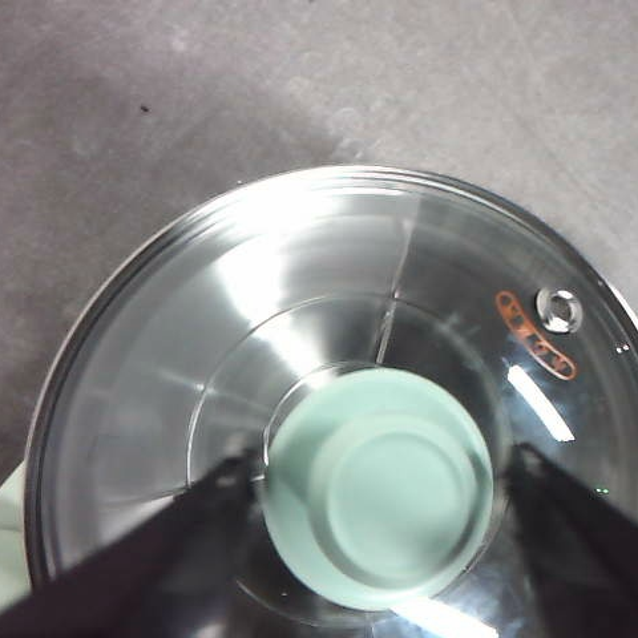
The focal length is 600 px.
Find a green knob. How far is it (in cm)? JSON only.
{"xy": [383, 485], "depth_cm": 10.5}
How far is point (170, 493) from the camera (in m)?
0.16
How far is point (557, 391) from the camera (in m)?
0.16
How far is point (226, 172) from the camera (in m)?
0.30
